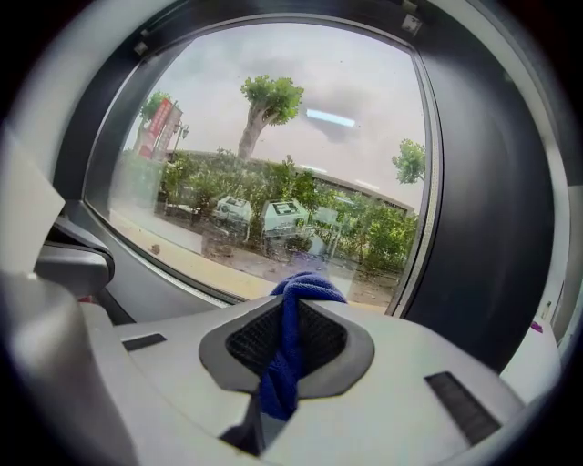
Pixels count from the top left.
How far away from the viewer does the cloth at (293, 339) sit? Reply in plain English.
The camera is 9.2 cm from the cloth at (293, 339).
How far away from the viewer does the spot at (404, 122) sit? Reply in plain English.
The camera is 12.9 cm from the spot at (404, 122).
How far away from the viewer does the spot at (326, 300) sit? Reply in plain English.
The camera is 9.4 cm from the spot at (326, 300).
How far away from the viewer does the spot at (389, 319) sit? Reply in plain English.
The camera is 6.0 cm from the spot at (389, 319).
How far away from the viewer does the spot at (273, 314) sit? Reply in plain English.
The camera is 8.6 cm from the spot at (273, 314).
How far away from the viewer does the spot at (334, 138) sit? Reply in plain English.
The camera is 15.7 cm from the spot at (334, 138).
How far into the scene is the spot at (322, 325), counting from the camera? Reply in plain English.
The camera is 7.3 cm from the spot at (322, 325).
